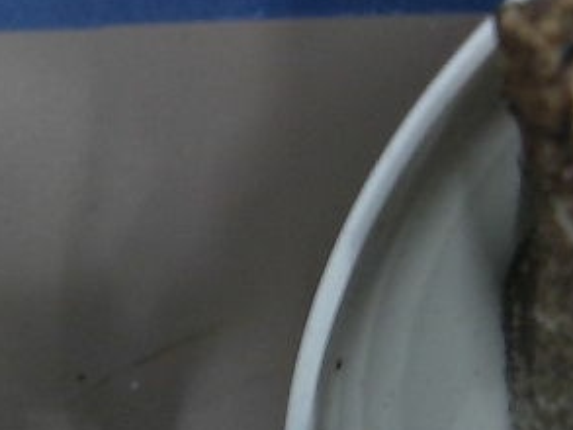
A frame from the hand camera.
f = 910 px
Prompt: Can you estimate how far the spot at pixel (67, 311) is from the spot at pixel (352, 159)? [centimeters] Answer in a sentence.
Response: From the spot at pixel (352, 159) to the spot at pixel (67, 311) it is 5.6 centimetres.

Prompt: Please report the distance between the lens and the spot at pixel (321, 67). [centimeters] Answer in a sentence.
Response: From the lens, the spot at pixel (321, 67) is about 15.1 centimetres away.

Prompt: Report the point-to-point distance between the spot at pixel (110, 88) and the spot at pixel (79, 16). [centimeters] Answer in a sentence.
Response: The spot at pixel (110, 88) and the spot at pixel (79, 16) are 1.2 centimetres apart.

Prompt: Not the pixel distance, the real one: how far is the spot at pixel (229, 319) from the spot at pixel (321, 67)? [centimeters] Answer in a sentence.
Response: As the crow flies, the spot at pixel (229, 319) to the spot at pixel (321, 67) is 4.7 centimetres.

